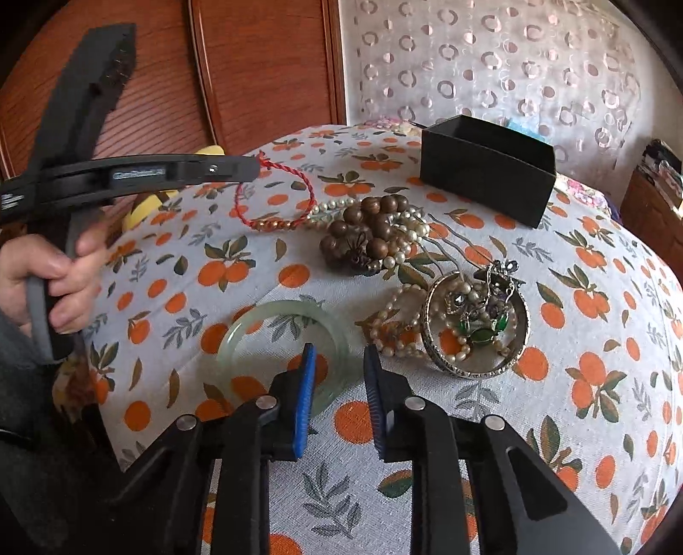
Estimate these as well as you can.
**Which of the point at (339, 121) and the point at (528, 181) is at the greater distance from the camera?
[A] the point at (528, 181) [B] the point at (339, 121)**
[B] the point at (339, 121)

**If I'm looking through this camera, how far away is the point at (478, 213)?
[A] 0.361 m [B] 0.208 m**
[B] 0.208 m

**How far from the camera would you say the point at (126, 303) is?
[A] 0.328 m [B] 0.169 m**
[B] 0.169 m

